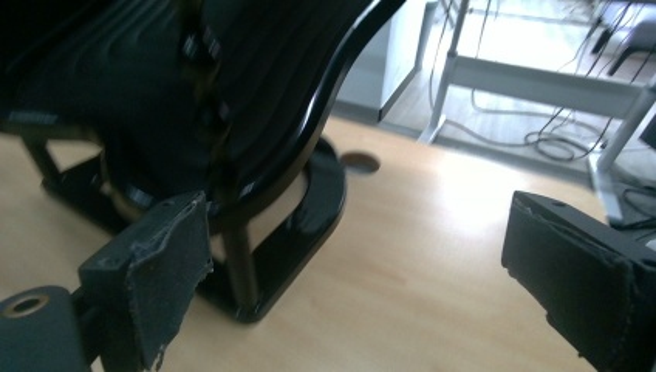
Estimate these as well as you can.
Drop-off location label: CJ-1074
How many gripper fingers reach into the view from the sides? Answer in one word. Two
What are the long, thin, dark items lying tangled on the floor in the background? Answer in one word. Cables
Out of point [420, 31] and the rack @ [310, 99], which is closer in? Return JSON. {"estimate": "rack @ [310, 99]"}
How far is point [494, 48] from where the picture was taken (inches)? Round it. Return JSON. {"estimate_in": 95}
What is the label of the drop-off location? The drop-off location label is CJ-1074.
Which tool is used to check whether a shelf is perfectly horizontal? A spirit level
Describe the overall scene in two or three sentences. A glossy black object with a wavy top stands on posts and a flat base on a light wooden surface. Two dark, worn gripper fingers reach in from the left and right. Behind it are white furniture legs and loose cables on the floor.
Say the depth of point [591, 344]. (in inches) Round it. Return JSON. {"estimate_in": 3}
